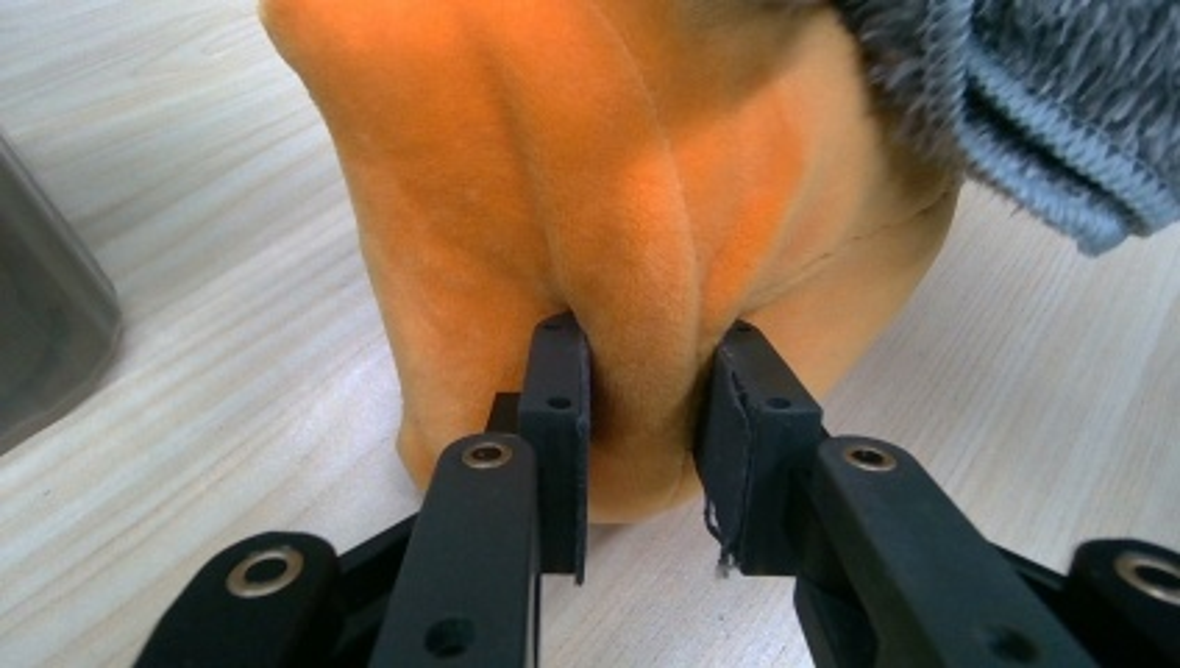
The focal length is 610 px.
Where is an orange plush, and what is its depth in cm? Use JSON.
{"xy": [624, 162], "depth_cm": 7.9}
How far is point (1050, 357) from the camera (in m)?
0.190
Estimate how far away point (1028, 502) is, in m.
0.161
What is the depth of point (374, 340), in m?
0.168
